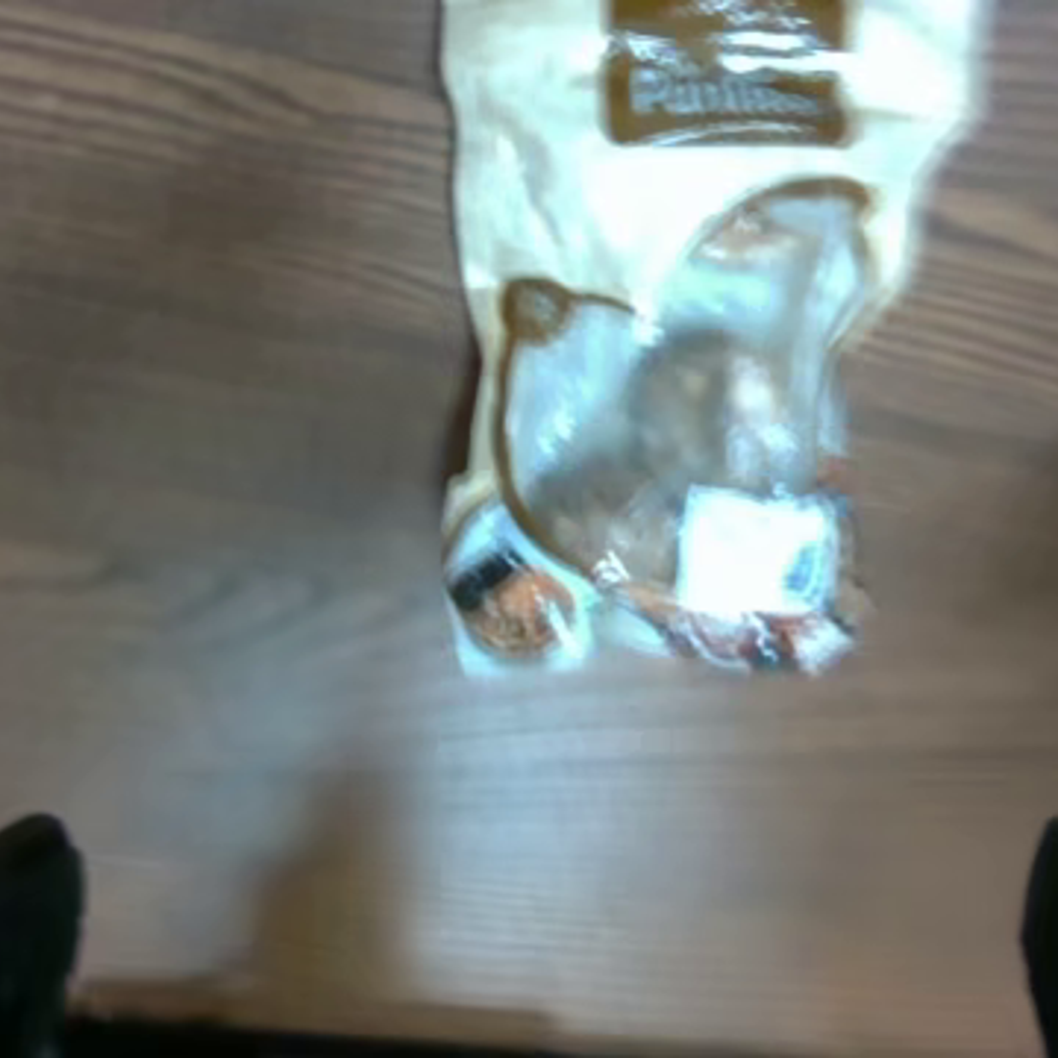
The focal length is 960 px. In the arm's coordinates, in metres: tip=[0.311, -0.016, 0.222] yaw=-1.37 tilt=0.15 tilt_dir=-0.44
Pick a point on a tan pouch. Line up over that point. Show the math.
Tan pouch: at (700, 136)
Where the gripper would land: (475, 407)
Gap right in the image ≈ 0.066 m
Gap up in the image ≈ 0.080 m
Image right, in the arm's axes = (cos(yaw), sin(yaw)) = (cos(-1.37), sin(-1.37)) = (0.199, -0.980)
Image up, in the arm's axes = (-sin(yaw), cos(yaw)) = (0.980, 0.199)
Move = gap right * image right + gap up * image up = 0.066 * (0.199, -0.980) + 0.080 * (0.980, 0.199) = (0.092, -0.049) m
New position = tip + move = (0.311, -0.016) + (0.092, -0.049) = (0.403, -0.065) m
Length of the move = sqrt(0.092^2 + (-0.049)^2) = 0.104 m
Already lined up (within 0.02 m)? 0.104 >= 0.02, so no
